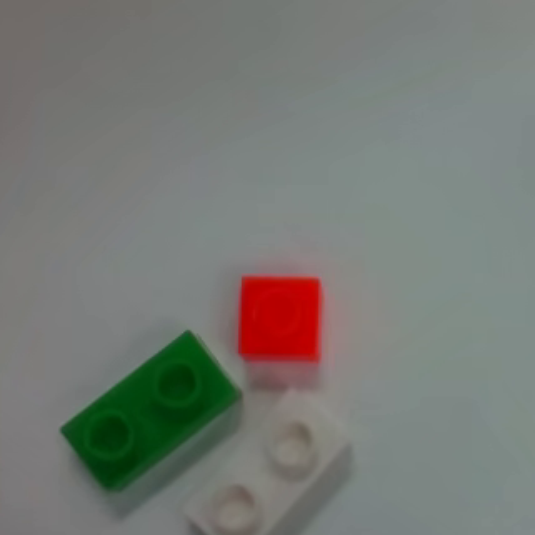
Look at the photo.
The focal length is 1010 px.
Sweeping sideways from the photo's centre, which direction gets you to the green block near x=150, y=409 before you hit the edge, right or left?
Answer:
left
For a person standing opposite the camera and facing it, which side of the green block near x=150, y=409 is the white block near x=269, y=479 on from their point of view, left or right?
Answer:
left
